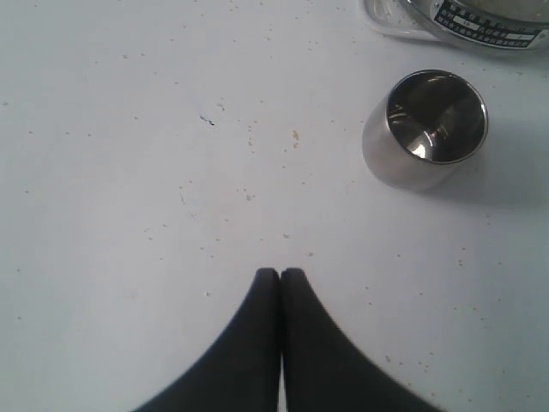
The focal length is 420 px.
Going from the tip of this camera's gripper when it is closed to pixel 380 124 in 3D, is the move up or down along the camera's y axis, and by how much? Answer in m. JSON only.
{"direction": "up", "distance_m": 0.074}

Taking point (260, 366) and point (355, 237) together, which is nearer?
point (260, 366)

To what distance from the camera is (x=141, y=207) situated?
326 millimetres

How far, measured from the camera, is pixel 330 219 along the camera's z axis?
327 millimetres

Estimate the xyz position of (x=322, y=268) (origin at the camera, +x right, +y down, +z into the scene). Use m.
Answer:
(0.036, 0.061, 0.316)

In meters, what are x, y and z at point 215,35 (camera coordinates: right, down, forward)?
(-0.051, -0.132, 0.369)

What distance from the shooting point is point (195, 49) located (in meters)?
0.36

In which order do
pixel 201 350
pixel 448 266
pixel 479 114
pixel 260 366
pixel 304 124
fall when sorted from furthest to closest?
pixel 304 124 → pixel 448 266 → pixel 201 350 → pixel 479 114 → pixel 260 366

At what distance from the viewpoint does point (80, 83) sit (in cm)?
35.3

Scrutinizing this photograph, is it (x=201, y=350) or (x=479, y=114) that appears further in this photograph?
(x=201, y=350)

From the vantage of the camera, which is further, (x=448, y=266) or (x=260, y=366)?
(x=448, y=266)

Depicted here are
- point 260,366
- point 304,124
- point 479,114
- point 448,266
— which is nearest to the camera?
point 260,366

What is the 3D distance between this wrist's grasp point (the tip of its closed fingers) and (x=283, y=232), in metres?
0.20

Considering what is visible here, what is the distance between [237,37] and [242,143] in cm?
9.9

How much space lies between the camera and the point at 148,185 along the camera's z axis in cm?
33.1

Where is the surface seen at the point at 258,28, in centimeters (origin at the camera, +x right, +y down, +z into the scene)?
(-1.3, -13.9, 37.3)

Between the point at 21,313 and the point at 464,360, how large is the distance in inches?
12.36

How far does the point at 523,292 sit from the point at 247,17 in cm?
31.4

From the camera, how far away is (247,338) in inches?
3.17

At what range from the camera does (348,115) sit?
0.35 meters

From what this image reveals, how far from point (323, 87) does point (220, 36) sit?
0.10m

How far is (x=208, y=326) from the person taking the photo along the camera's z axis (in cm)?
30.2

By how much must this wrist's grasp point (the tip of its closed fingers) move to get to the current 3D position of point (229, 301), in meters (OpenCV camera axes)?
(-0.034, 0.051, 0.188)

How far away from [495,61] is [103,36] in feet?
1.11

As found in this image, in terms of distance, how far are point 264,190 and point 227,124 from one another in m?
0.06

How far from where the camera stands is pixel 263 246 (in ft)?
1.05

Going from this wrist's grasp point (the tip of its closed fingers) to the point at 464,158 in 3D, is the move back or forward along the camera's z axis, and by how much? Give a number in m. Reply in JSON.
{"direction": "forward", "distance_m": 0.138}
